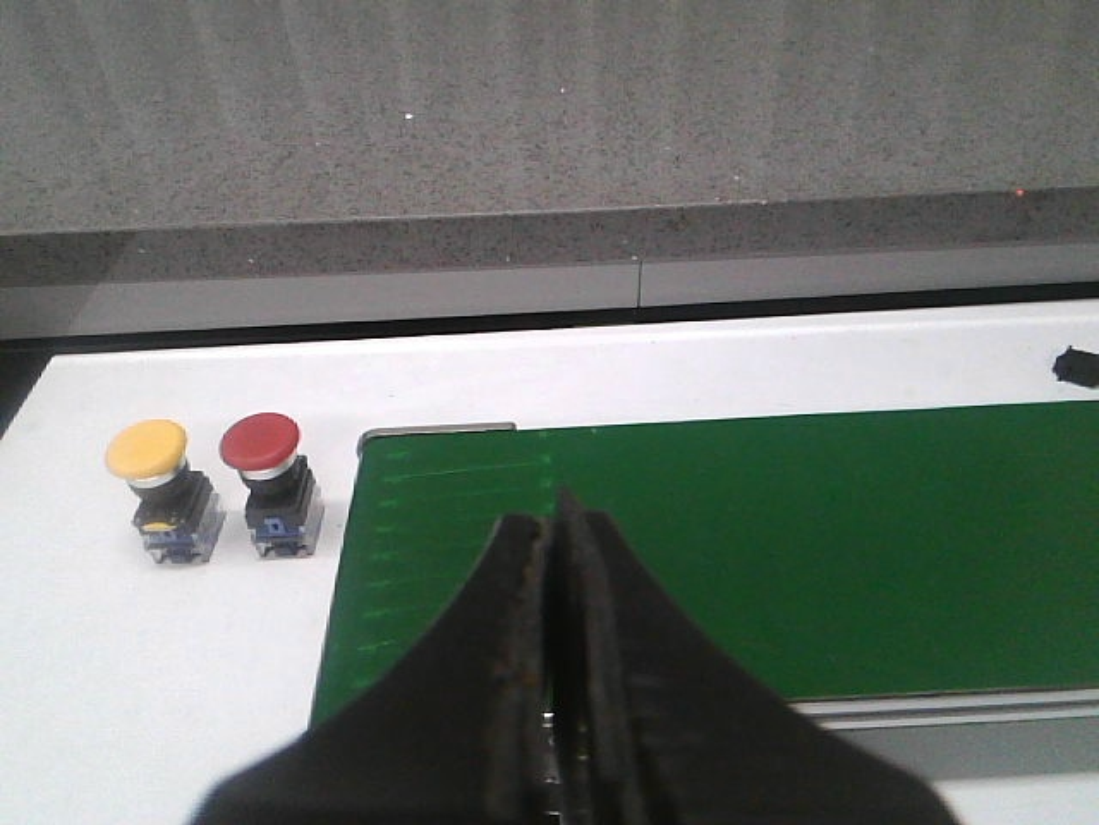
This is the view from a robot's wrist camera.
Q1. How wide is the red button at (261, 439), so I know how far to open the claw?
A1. 3.8 cm

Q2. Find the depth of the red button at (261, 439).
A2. 41.8 cm

